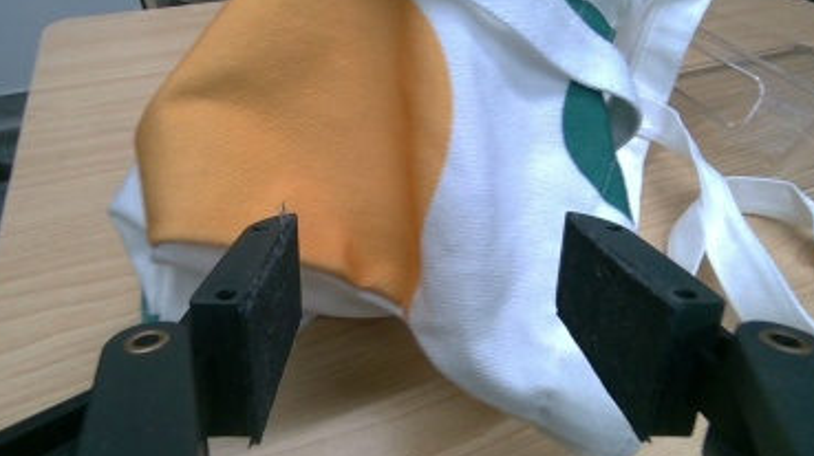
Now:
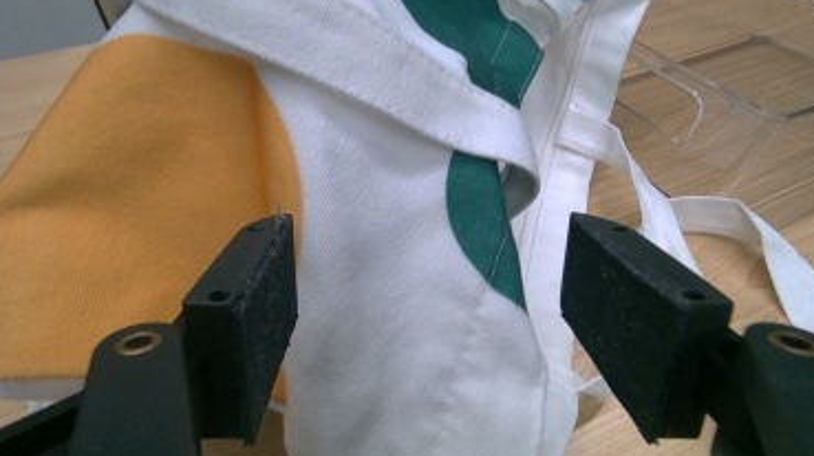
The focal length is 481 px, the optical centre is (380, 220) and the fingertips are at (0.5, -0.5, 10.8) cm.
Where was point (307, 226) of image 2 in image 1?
[456, 124]
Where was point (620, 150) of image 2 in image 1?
[678, 132]
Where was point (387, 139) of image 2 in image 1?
[515, 66]
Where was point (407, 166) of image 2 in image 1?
[529, 91]
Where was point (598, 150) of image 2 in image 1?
[654, 132]
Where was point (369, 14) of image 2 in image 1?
out of view
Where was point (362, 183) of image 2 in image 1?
[497, 98]
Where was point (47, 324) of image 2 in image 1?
[211, 198]
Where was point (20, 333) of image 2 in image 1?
[191, 202]
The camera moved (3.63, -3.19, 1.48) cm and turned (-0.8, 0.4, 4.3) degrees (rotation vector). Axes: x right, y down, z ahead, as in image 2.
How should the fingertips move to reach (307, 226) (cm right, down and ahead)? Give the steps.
Same point in image 1: (456, 124)
Lens distortion: small
Corrected for the turn = (456, 124) rotated by (0.8, -0.4, -4.3) degrees = (445, 112)
Disparity in x = 445 - 307 = 138 px
Pixels from centre = 445 - 380 = 65 px
Depth = (focal length · move right - pixels from centre · move ahead) / disparity = (481 · 3.63 - 65 · 1.48) / 138 = (1746.03 - 96.2) / 138 = 1649.83 / 138 = 12.0 cm
Right of the camera = (x - centre x) · depth / focal length = (307 - 380) · 12.0 / 481 = -1.8 cm
Down from the camera = (y - centre y) · depth / focal length = (226 - 220) · 12.0 / 481 = 0.1 cm
From the fingertips = (right, down, depth) - fingertips = (-1.8, 0.1, 12.0) - (0.5, -0.5, 10.8) = (-2.3, 0.6, 1.2) cm
Is that point where the fingertips would close? maybe
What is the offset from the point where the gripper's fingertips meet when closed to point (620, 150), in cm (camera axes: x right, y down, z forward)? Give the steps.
Same point in image 1: (678, 132)
Lens distortion: small
Corrected for the turn = (678, 132) rotated by (0.8, -0.4, -4.3) degrees = (667, 103)
Disparity in x = 667 - 620 = 47 px
Pixels from centre = 667 - 380 = 287 px
Depth = (focal length · move right - pixels from centre · move ahead) / disparity = (481 · 3.63 - 287 · 1.48) / 47 = (1746.03 - 424.76) / 47 = 1321.27 / 47 = 28.1 cm
Right of the camera ≈ 14.2 cm
Down from the camera ≈ -4.1 cm
From the fingertips = (right, down, depth) - fingertips = (14.2, -4.1, 28.1) - (0.5, -0.5, 10.8) = (13.7, -3.6, 17.3) cm
Is that point where the fingertips would close? no
